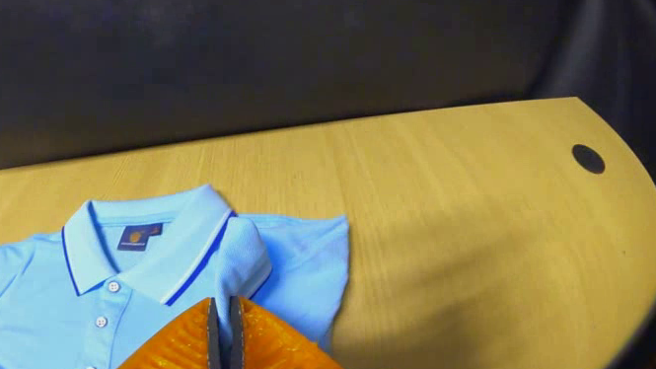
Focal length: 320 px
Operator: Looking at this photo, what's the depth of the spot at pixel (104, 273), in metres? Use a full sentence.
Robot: The spot at pixel (104, 273) lies at roughly 0.203 m from the camera.
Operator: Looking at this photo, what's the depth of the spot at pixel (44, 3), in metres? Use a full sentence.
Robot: The spot at pixel (44, 3) lies at roughly 0.159 m from the camera.
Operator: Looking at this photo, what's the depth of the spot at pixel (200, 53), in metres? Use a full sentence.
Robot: The spot at pixel (200, 53) lies at roughly 0.259 m from the camera.
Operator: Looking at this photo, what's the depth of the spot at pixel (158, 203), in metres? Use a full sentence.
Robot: The spot at pixel (158, 203) lies at roughly 0.265 m from the camera.
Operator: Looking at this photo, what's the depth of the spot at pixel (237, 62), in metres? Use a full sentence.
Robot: The spot at pixel (237, 62) lies at roughly 0.277 m from the camera.
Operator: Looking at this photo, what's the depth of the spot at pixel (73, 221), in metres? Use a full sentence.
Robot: The spot at pixel (73, 221) lies at roughly 0.236 m from the camera.
